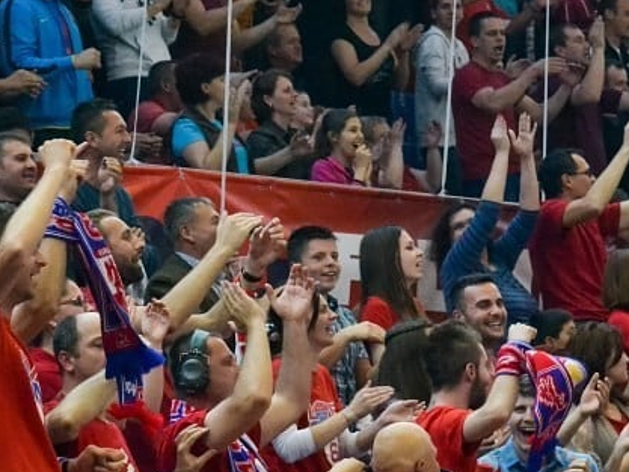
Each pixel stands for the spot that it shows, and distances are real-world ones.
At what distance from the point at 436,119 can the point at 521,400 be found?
8846 millimetres

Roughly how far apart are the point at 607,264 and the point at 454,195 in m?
3.11

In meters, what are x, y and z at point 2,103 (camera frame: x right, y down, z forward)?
(-1.40, -0.60, 18.66)

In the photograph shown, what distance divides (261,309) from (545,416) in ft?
4.86

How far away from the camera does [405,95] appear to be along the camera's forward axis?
2296 centimetres

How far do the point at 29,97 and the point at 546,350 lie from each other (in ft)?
11.0

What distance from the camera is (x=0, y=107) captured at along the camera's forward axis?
18570 millimetres

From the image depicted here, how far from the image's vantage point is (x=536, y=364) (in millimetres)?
13517

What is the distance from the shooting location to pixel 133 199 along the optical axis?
17.8 metres

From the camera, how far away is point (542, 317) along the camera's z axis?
17.0 metres

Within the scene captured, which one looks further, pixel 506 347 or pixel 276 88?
pixel 276 88

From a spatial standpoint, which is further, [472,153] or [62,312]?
[472,153]

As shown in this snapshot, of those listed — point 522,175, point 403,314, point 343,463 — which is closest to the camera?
point 343,463

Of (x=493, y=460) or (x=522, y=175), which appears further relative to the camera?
(x=522, y=175)

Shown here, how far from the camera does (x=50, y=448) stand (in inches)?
435

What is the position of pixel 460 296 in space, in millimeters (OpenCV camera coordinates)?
(603, 249, 17176)

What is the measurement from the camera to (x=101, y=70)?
20.6 meters

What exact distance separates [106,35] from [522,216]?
2559 millimetres

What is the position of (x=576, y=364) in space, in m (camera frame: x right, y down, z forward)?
(0.96, 0.47, 15.21)

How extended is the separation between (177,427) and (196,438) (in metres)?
0.21

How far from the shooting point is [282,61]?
2217cm

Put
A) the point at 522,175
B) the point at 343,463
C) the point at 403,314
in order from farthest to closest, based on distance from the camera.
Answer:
the point at 522,175, the point at 403,314, the point at 343,463

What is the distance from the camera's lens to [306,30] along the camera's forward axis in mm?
23172
